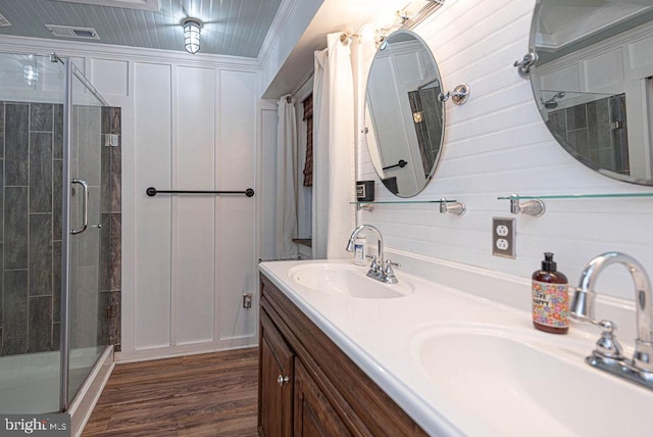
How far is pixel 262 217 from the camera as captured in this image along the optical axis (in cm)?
296

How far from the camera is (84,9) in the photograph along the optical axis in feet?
6.89

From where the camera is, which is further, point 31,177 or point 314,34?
point 31,177

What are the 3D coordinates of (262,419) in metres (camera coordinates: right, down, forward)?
(-0.29, 0.91, 1.60)

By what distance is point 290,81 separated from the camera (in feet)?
8.28

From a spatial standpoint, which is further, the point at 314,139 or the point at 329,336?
the point at 314,139

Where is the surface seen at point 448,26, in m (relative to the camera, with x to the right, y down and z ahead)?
(0.43, -0.67, 1.23)

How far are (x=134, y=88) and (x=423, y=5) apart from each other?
2.24m

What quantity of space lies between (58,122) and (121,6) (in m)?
0.79

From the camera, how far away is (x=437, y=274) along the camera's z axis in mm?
1251

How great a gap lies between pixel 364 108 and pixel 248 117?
1433 millimetres

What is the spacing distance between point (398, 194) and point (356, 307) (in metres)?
0.73

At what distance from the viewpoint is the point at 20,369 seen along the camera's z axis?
2160 mm

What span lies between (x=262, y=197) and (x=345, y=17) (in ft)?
5.32

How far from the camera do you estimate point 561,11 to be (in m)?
0.83

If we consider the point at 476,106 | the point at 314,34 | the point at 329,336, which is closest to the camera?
the point at 329,336

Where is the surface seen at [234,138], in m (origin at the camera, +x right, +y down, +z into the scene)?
(-0.76, -0.66, 2.88)

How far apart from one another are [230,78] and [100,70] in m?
0.92

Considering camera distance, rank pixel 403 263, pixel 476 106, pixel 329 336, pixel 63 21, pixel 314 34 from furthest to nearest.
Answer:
pixel 63 21 → pixel 314 34 → pixel 403 263 → pixel 476 106 → pixel 329 336

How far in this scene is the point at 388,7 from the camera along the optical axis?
1592 mm

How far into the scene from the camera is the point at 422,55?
4.44ft

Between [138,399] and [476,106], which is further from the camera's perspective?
[138,399]

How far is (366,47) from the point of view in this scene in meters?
1.81
